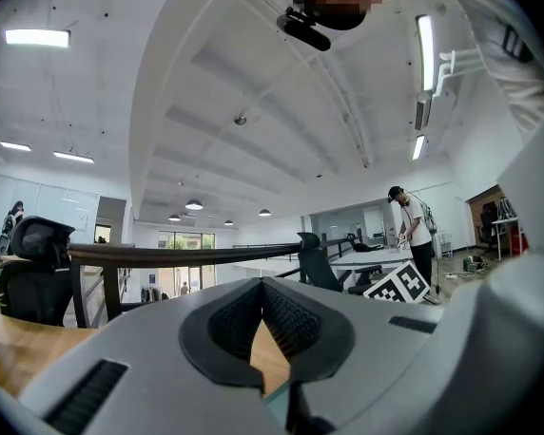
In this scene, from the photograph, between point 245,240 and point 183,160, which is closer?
point 183,160

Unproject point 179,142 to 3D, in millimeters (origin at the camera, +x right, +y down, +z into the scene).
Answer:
(-2539, -2059, 3204)

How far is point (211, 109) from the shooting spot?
2443mm

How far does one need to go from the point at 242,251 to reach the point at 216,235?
7591mm

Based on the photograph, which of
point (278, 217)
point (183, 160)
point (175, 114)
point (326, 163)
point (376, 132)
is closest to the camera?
point (175, 114)

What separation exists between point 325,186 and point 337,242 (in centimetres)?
424.2

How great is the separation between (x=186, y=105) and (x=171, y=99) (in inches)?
13.76

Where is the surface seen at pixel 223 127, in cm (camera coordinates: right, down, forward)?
(-117.6, -220.4, 301.7)

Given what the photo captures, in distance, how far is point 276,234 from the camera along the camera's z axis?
7317 millimetres

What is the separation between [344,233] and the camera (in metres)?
5.944

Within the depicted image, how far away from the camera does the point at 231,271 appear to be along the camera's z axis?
26.022 feet

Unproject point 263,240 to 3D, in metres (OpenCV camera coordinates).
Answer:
(-0.430, 1.262, 7.686)

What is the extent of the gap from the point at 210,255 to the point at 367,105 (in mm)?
3715

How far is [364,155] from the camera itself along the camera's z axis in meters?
3.826

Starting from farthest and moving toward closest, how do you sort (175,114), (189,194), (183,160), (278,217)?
(278,217), (189,194), (183,160), (175,114)

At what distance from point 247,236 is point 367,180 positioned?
656.3 cm

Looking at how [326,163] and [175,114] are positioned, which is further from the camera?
[326,163]

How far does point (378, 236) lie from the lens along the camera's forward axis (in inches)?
204.21

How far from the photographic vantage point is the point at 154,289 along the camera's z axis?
241.82 inches

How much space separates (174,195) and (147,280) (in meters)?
5.077

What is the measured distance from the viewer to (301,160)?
4.737 m

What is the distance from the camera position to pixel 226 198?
23.831 ft
